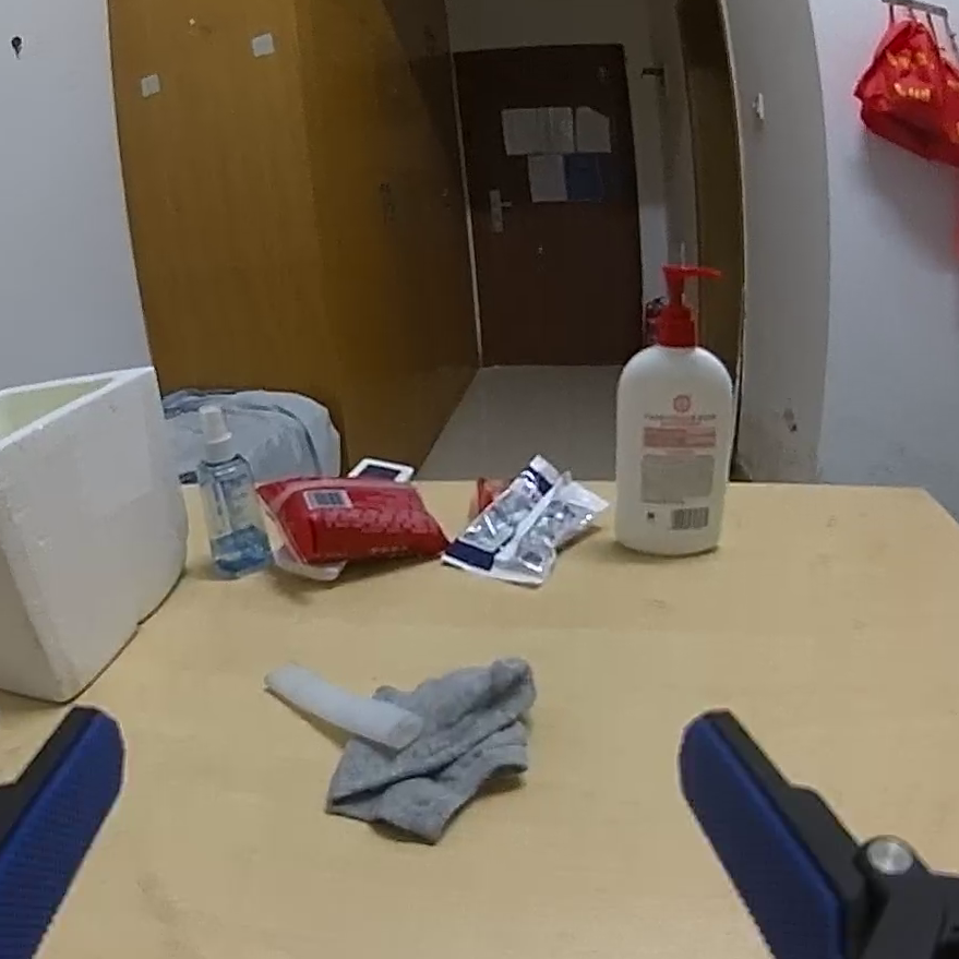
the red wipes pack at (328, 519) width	5.9cm.
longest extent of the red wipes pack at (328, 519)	10.8cm.
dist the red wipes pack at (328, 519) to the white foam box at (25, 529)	19.8cm.
